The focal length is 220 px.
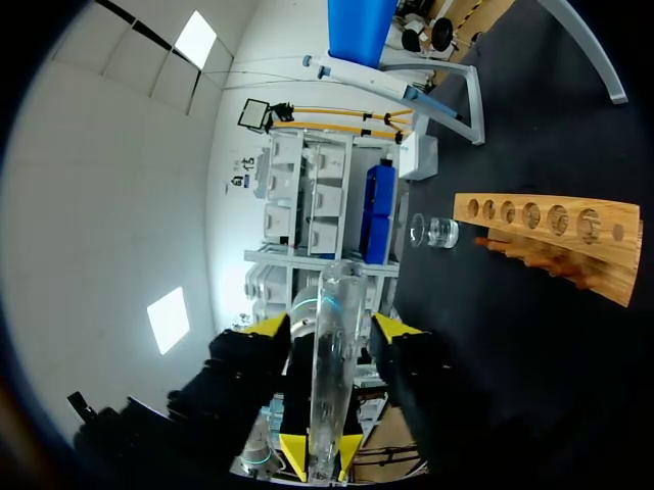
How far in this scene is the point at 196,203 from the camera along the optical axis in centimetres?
219.9

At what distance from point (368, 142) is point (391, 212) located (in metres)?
0.879

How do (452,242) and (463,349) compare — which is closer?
(463,349)

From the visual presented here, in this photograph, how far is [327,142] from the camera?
81.09 inches

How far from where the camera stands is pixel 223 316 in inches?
104.59

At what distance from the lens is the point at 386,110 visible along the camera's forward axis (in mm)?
2074

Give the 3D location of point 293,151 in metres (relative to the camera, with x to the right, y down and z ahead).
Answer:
(-0.326, -0.756, 1.752)

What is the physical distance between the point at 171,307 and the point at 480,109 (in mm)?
2645

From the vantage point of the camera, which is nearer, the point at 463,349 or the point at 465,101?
the point at 463,349

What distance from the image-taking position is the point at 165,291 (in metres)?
1.717

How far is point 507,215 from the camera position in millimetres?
152

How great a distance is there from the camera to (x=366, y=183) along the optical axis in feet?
7.394

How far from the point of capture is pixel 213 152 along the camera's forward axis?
2.260m

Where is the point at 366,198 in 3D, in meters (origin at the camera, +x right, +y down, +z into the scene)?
(0.372, -0.427, 2.254)

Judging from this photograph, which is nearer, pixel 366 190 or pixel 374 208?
pixel 374 208

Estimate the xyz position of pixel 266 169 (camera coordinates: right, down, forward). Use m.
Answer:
(-0.736, -0.776, 2.279)

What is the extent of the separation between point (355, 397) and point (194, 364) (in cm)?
313.2

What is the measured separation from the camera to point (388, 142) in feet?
6.458

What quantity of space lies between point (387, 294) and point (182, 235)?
7.713 ft

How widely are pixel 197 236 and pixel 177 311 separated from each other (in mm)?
958

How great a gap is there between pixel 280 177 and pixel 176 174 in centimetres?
116.0

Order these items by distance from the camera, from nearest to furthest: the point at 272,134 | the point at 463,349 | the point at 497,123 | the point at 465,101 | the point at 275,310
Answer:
the point at 497,123
the point at 463,349
the point at 465,101
the point at 272,134
the point at 275,310

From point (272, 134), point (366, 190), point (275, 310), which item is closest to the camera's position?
point (272, 134)
